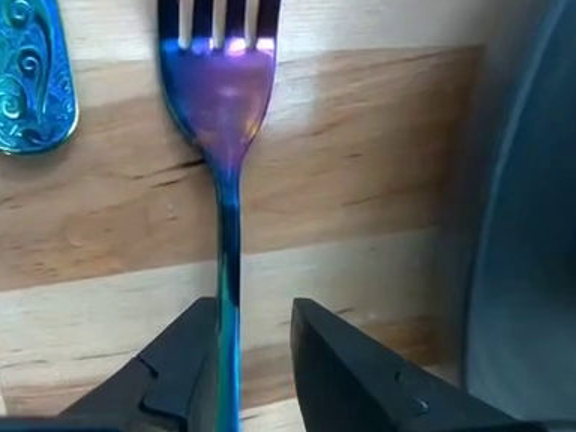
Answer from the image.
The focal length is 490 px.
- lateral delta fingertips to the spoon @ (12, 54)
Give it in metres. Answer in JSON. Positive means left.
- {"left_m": 0.05}
